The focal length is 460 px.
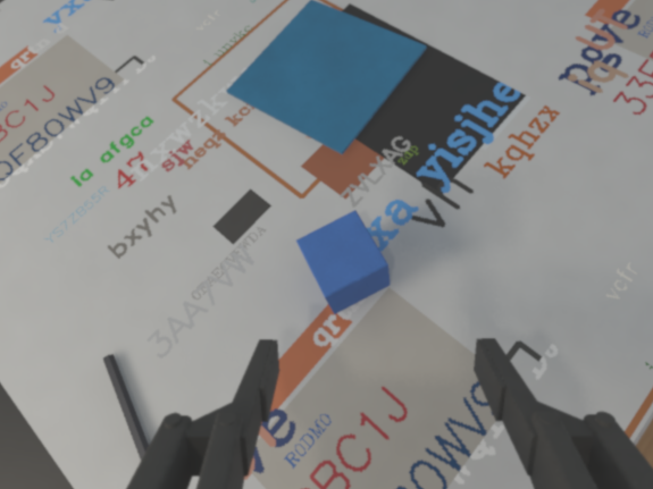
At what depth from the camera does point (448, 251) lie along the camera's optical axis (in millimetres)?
248

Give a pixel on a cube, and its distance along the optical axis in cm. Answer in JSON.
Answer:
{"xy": [345, 261], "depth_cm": 21.9}

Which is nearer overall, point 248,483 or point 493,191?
point 248,483

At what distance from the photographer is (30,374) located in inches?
10.17

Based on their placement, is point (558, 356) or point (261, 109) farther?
point (261, 109)

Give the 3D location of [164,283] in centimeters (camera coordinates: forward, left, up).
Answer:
(26.7, 9.3, -2.2)

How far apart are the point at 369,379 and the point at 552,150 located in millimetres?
167

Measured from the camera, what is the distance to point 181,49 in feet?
1.112

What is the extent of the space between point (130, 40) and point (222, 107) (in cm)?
10.9

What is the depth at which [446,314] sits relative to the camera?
23.5 centimetres

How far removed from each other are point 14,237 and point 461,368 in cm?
28.1

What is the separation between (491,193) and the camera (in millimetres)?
257

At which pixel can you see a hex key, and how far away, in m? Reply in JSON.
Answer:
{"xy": [126, 405], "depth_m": 0.238}

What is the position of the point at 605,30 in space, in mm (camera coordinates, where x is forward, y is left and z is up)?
(288, -181, 139)

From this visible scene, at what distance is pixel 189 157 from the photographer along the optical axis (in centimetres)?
29.9

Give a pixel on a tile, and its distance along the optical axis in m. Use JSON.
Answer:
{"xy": [326, 74], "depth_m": 0.305}

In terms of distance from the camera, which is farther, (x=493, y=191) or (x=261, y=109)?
(x=261, y=109)

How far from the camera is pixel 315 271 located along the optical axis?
21.9 cm

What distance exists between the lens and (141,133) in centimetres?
31.3
